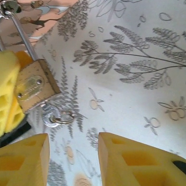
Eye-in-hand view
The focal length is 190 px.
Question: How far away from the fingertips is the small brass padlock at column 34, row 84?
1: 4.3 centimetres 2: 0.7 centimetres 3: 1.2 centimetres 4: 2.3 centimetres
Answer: 1: 4.3 centimetres

